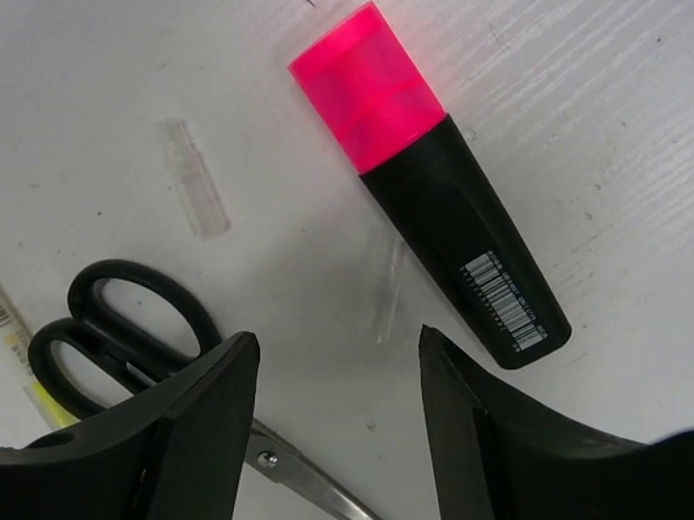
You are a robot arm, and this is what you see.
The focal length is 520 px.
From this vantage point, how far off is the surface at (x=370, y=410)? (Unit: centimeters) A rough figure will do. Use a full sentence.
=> From where the picture was taken, the surface at (x=370, y=410) is about 17 cm away.
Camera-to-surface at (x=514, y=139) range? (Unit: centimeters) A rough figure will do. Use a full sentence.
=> In this image, the depth of the surface at (x=514, y=139) is roughly 14 cm.
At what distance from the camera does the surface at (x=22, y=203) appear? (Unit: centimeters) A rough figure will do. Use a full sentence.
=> The surface at (x=22, y=203) lies at roughly 16 cm from the camera.
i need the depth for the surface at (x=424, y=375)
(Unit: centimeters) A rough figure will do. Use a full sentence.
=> From the lens, the surface at (x=424, y=375) is about 14 cm away.
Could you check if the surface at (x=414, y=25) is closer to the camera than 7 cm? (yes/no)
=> no
